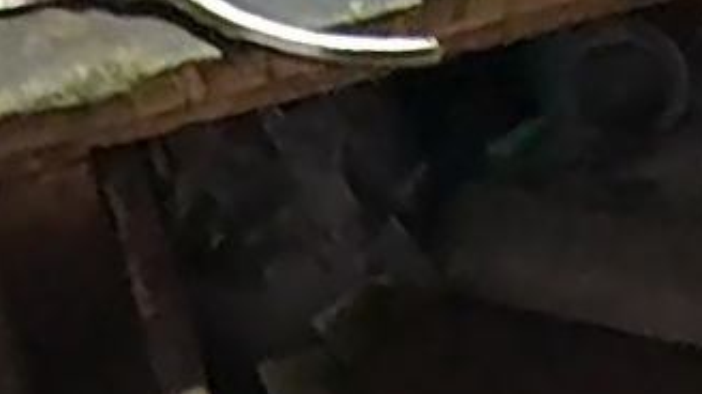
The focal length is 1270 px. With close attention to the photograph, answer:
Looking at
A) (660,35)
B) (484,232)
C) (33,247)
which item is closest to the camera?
(33,247)

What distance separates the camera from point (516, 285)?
1.533 ft

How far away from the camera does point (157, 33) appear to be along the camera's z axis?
354mm

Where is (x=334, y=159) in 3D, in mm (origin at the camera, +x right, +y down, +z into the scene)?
(-6, -14, 475)

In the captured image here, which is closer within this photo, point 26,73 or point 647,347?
point 26,73

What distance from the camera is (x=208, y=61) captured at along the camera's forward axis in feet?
1.151

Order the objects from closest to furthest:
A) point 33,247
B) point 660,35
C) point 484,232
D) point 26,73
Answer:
point 26,73, point 33,247, point 484,232, point 660,35

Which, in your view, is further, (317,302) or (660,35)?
(660,35)

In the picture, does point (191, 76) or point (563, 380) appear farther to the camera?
point (563, 380)

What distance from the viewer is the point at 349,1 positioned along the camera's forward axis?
0.358 meters

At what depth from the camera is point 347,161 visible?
478 mm

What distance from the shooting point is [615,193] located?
498 mm

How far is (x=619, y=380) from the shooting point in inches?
17.48

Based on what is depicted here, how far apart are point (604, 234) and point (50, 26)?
0.752 ft

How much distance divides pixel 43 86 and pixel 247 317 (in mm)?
151

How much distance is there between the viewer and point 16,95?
0.342m

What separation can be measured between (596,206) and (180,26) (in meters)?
0.206

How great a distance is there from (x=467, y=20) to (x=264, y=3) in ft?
0.193

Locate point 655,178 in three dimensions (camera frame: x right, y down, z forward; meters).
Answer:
(0.123, -0.007, 0.505)

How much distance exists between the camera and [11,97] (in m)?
0.341

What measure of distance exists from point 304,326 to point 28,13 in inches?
6.25

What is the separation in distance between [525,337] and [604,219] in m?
0.065

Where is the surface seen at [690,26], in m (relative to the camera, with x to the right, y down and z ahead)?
(0.149, -0.075, 0.547)
